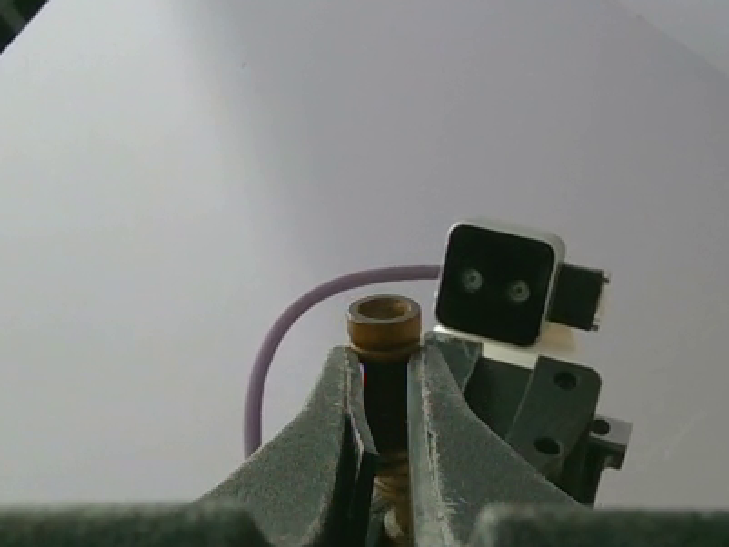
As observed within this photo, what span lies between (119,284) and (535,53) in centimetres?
47.7

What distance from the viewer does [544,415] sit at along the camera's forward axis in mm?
237

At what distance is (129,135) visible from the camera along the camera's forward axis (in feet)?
2.634

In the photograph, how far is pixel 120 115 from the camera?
80.7 centimetres

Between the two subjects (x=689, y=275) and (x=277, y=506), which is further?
(x=689, y=275)

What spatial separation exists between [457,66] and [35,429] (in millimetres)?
542

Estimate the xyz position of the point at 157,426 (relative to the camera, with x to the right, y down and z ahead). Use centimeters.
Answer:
(-19.3, 14.3, 74.4)

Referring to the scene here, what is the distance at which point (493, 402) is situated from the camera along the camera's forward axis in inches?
10.02

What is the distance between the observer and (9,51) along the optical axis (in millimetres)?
825

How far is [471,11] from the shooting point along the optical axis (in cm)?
81.9

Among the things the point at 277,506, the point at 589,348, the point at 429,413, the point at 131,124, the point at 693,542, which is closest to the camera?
the point at 693,542

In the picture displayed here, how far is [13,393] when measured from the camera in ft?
2.478

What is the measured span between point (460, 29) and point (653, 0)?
19.5 cm

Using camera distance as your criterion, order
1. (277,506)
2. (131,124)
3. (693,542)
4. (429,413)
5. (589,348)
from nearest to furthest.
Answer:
(693,542) < (277,506) < (429,413) < (589,348) < (131,124)

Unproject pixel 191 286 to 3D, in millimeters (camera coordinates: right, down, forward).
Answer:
(-166, 12, 771)

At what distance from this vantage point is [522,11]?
2.683 ft

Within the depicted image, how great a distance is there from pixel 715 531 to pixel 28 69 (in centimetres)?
89.2

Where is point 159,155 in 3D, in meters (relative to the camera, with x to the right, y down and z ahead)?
(-0.204, -0.118, 0.798)

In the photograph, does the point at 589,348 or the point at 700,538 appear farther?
the point at 589,348

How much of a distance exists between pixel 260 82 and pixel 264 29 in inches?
2.29

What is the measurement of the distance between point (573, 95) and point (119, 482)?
58.1 centimetres

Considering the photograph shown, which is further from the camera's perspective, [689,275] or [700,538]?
[689,275]

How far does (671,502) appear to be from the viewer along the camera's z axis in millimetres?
717
